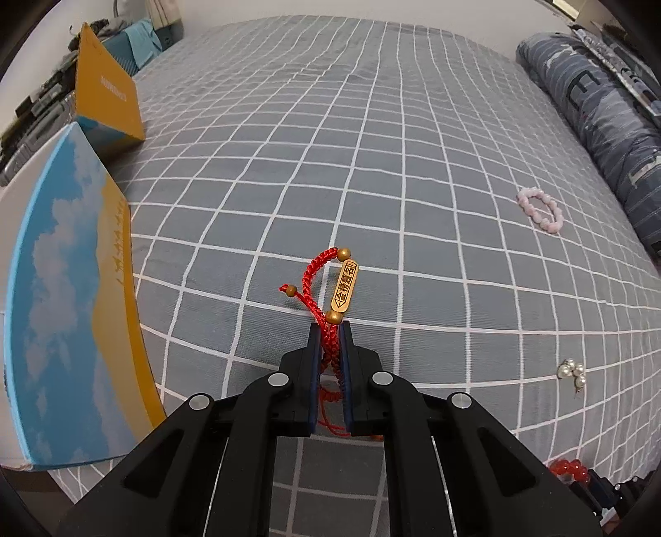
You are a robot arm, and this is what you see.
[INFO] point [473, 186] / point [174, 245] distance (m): 0.282
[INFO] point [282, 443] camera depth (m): 0.118
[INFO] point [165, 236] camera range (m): 0.179
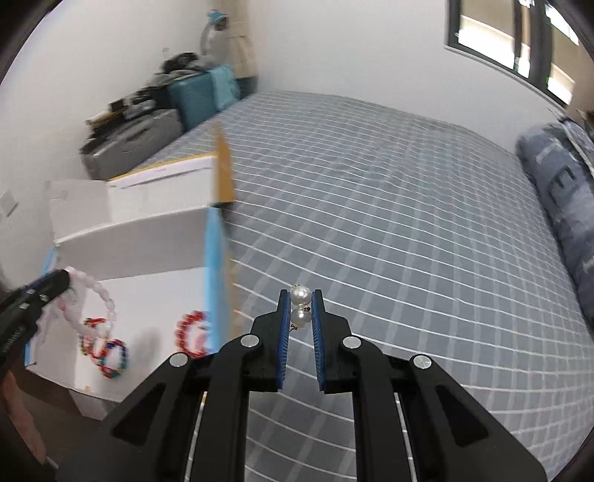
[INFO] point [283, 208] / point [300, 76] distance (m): 0.908
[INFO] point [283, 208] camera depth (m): 0.461
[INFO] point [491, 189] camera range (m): 0.552
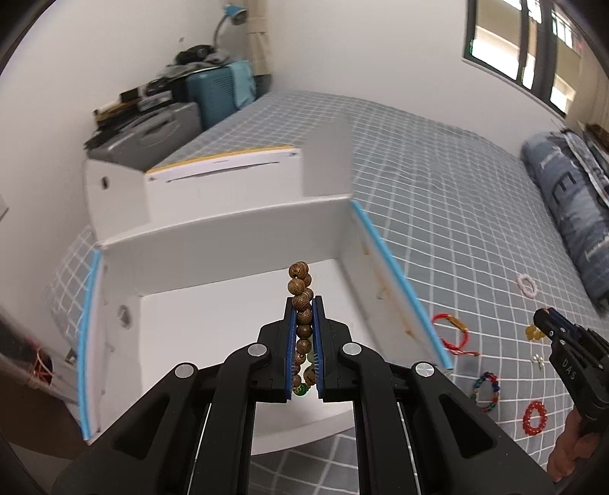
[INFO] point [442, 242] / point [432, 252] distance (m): 0.049
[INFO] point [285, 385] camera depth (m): 0.063
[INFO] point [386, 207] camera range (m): 0.485
